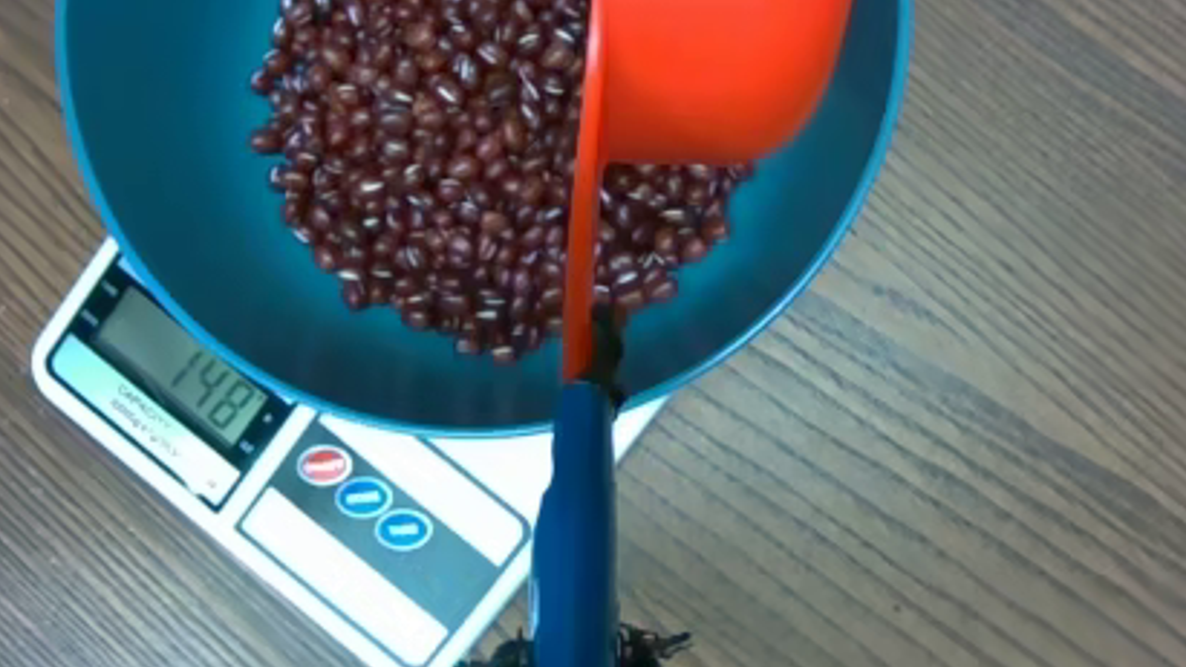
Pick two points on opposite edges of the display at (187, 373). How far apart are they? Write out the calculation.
Actual size ~ 5.0 cm
Edge pixels: (112, 312), (249, 423)
Size in the image = sqrt((249 - 112)**2 + (423 - 312)**2) = 176 px
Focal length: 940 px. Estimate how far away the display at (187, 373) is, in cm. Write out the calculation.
Depth = focal length * actual size / size in the image = 940 * 5.0 / 176 = 26.7 cm
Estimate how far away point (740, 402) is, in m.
0.28
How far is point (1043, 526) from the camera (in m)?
0.27
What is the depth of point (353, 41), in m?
0.23
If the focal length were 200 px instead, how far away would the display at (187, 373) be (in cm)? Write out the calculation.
Depth = focal length * actual size / size in the image = 200 * 5.0 / 176 = 5.7 cm
